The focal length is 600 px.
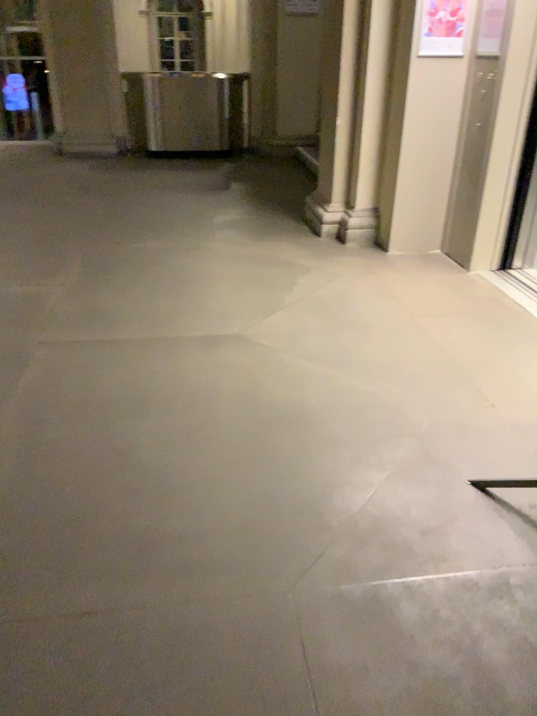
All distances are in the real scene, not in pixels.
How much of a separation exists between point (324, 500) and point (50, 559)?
2.94 ft

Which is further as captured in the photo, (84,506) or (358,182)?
(358,182)

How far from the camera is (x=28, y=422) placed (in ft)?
7.99

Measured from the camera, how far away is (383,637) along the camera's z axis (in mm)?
1577

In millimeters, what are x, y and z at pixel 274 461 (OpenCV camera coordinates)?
(25, 418, 2244)

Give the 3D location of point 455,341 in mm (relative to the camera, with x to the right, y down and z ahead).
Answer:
(1005, -48, 3184)

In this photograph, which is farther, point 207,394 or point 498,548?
point 207,394

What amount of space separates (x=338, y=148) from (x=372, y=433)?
299 cm

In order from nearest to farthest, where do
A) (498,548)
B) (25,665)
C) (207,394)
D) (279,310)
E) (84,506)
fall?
(25,665)
(498,548)
(84,506)
(207,394)
(279,310)

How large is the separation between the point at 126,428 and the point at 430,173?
119 inches

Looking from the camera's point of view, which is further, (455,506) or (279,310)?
(279,310)

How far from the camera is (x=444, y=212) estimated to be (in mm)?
4430

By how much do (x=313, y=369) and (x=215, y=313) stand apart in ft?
2.75

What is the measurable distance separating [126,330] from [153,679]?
6.70 ft

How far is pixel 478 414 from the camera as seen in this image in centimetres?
254

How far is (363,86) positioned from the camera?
436 centimetres

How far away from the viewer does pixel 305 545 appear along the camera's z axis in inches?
73.6

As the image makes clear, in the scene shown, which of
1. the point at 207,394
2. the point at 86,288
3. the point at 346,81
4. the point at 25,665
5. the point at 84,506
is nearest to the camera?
the point at 25,665

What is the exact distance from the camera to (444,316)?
3486 mm

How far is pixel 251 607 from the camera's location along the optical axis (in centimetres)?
166

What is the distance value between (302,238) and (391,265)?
0.87 meters

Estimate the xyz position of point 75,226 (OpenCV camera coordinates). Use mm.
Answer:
(-1589, -1024, 4945)

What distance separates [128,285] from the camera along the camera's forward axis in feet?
12.5
